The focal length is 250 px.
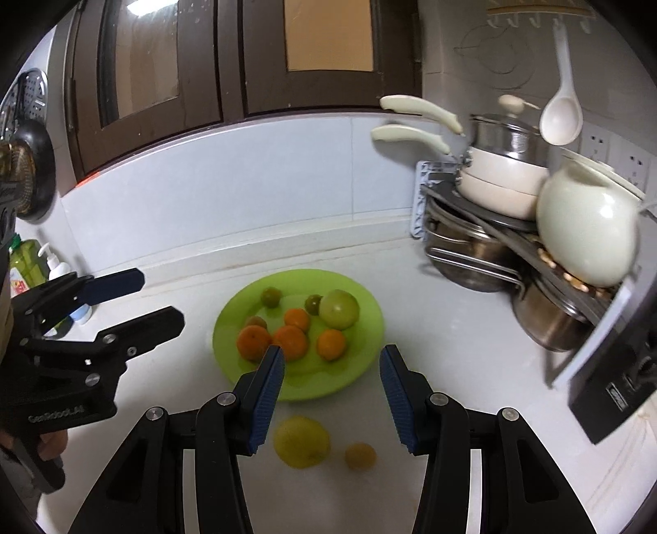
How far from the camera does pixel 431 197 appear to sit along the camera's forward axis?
40.0 centimetres

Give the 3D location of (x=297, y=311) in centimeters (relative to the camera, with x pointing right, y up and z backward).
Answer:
(-4.4, -3.7, -31.6)

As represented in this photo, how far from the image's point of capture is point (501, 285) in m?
0.360

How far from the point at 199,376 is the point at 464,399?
32.0 cm

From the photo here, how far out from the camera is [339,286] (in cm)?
37.7

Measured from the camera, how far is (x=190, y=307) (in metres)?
0.374

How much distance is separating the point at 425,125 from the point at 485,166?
17.3 cm

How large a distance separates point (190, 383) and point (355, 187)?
0.416 meters

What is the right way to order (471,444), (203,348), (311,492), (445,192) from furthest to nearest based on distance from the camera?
(445,192)
(203,348)
(311,492)
(471,444)

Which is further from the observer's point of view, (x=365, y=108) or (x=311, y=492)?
(x=365, y=108)

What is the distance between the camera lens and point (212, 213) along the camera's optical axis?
40.0cm

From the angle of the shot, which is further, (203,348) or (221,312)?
(221,312)

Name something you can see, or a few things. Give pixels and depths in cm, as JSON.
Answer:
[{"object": "fruit-filled green plate", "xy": [366, 362], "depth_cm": 26.8}, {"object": "stray lemon", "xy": [302, 442], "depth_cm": 17.7}]

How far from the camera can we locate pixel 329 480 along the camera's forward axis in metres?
0.180

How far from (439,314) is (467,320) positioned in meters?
0.044

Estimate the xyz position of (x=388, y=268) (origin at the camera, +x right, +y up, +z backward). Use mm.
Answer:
(99, 24, -437)

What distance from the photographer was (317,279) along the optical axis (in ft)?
1.289

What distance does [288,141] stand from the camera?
0.363 metres
